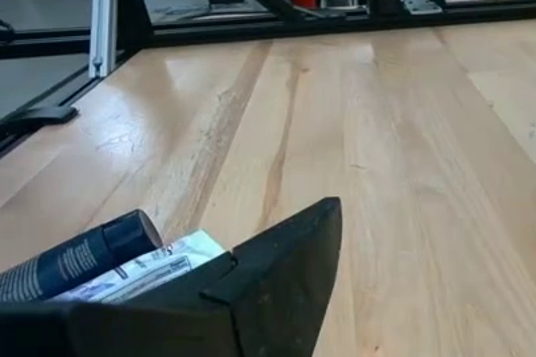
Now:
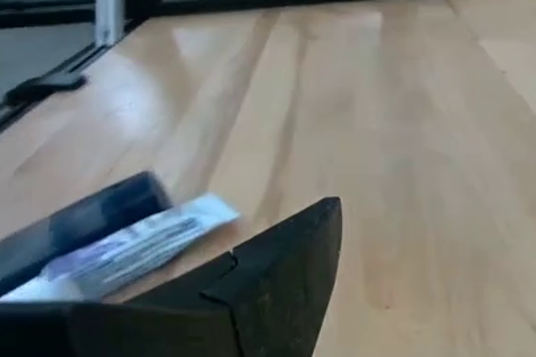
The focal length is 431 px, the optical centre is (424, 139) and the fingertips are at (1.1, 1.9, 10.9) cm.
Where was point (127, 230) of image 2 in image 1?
[117, 271]
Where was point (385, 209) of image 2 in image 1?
[375, 245]
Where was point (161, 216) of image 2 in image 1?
[151, 255]
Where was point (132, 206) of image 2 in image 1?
[123, 245]
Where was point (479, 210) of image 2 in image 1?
[467, 246]
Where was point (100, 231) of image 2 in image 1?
[90, 272]
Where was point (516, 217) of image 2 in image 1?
[504, 253]
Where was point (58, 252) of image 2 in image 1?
[46, 294]
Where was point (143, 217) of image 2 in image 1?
[133, 256]
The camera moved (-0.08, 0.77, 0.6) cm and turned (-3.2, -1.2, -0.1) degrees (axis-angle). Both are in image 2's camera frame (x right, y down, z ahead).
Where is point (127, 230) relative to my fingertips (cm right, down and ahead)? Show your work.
Match in image 1: (117, 271)
Lens distortion: small
Corrected for the turn = (117, 271) rotated by (3.2, 1.2, 0.1) degrees = (135, 243)
Parallax in y = 243 - 230 = 13 px
Pixels from centre = 243 - 139 = 104 px
Depth = (focal length × move down - pixels from centre × move ahead) / parallax = (431 × 0.77 - 104 × 0.6) / 13 = (331.87 - 62.4) / 13 = 269.47 / 13 = 20.7 cm
Right of the camera ≈ -14.4 cm
Down from the camera ≈ 4.4 cm
Offset = (right, down, depth) - fingertips = (-14.4, 4.4, 20.7) - (1.1, 1.9, 10.9) = (-15.5, 2.5, 9.8) cm
If I closed now, would that point be between the fingertips? no
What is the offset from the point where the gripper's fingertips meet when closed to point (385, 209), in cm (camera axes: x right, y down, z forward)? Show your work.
Match in image 1: (375, 245)
Lens distortion: small
Corrected for the turn = (375, 245) rotated by (3.2, 1.2, 0.1) degrees = (384, 220)
Parallax in y = 220 - 209 = 11 px
Pixels from centre = 220 - 139 = 81 px
Depth = (focal length × move down - pixels from centre × move ahead) / parallax = (431 × 0.77 - 81 × 0.6) / 11 = (331.87 - 48.6) / 11 = 283.27 / 11 = 25.8 cm
Right of the camera = (x - centre x) × depth / focal length = (385 - 424) × 25.8 / 431 = -2.3 cm
Down from the camera = (y - centre y) × depth / focal length = (209 - 139) × 25.8 / 431 = 4.2 cm
Offset = (right, down, depth) - fingertips = (-2.3, 4.2, 25.8) - (1.1, 1.9, 10.9) = (-3.4, 2.3, 14.9) cm
If I closed now, would that point be between the fingertips? no
